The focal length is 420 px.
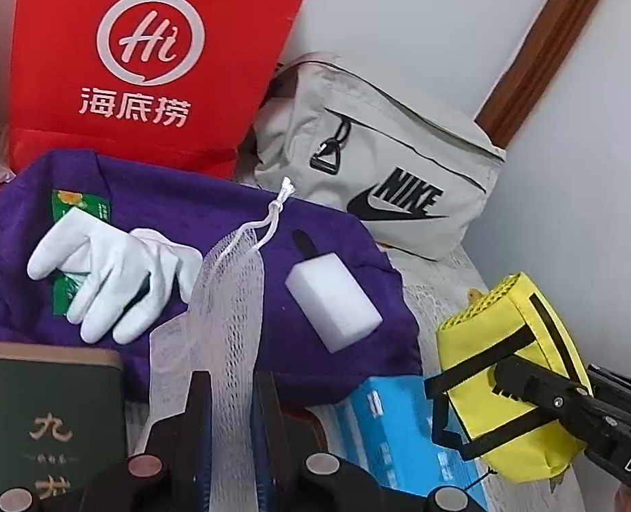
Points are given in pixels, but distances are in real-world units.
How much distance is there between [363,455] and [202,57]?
1.093 ft

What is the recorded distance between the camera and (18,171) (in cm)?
31.5

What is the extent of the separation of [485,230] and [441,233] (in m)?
0.271

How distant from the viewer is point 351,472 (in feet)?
0.248

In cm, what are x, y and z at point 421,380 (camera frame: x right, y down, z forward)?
(8.5, 9.5, 31.0)

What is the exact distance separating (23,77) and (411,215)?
43.1 cm

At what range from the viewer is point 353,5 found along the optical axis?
45.8cm

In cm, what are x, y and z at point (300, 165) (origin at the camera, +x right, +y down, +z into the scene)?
(-1.4, -9.6, 43.7)

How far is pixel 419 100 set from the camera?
0.463 meters

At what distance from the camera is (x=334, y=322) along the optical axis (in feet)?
1.135

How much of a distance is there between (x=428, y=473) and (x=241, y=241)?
219 millimetres

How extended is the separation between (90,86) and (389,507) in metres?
0.348

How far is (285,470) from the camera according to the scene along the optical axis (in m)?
0.075

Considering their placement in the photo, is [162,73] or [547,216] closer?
[162,73]

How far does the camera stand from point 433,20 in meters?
0.519

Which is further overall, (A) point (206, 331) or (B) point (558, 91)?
(B) point (558, 91)

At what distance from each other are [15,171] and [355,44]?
0.435 m

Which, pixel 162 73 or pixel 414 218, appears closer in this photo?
pixel 162 73

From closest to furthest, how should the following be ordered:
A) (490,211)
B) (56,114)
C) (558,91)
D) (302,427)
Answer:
(302,427), (56,114), (558,91), (490,211)

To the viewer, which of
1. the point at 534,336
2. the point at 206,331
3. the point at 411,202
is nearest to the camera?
the point at 206,331

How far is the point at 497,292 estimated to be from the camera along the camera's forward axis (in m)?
0.199

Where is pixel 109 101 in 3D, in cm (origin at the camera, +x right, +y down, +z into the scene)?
(-16.7, -13.3, 30.3)

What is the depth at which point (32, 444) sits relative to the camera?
0.475 ft
